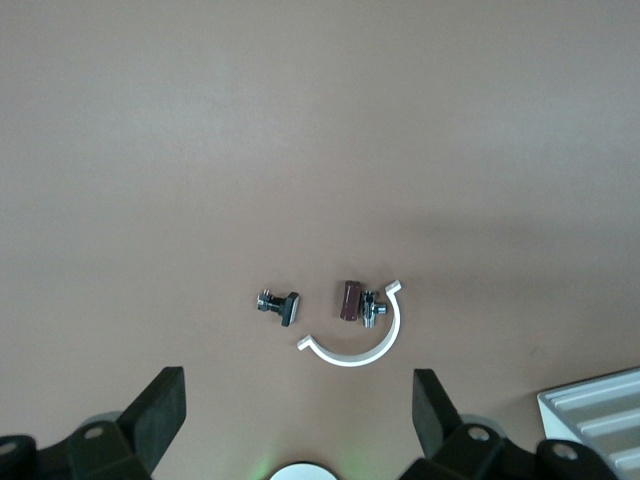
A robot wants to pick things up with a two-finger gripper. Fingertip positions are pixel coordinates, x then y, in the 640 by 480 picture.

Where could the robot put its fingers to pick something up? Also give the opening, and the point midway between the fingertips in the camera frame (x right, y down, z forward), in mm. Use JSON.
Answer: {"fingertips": [[282, 283], [285, 330]], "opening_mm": 81, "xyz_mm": [-64, 104, 640]}

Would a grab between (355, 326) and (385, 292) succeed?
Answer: No

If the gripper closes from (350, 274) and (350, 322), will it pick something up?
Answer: Yes

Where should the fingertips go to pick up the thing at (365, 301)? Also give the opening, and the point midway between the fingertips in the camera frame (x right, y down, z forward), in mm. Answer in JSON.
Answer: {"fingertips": [[344, 323], [374, 285]], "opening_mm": 82, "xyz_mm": [59, 99, 639]}

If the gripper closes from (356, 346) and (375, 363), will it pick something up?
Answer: Yes

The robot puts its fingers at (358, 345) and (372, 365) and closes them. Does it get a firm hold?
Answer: Yes

